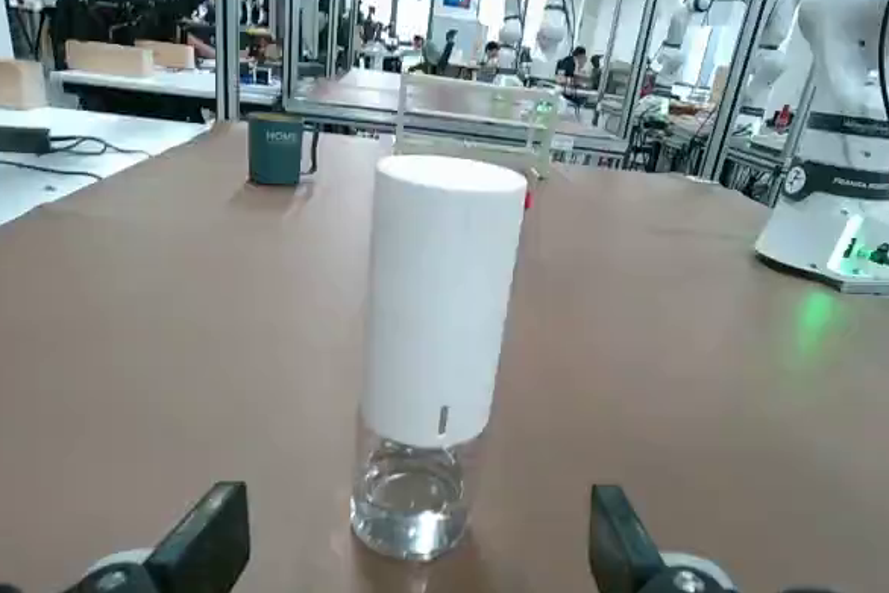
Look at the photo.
gripper approach offset of the white lid located at (x=442, y=308)	0.083 metres
